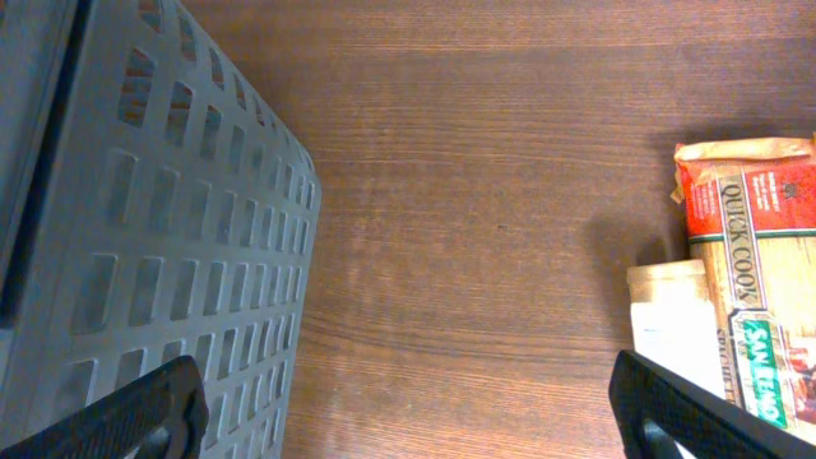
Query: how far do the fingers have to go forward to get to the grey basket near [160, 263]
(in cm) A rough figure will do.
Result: It's 8 centimeters.
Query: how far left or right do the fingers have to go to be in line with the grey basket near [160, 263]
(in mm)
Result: About 102 millimeters to the left, I think.
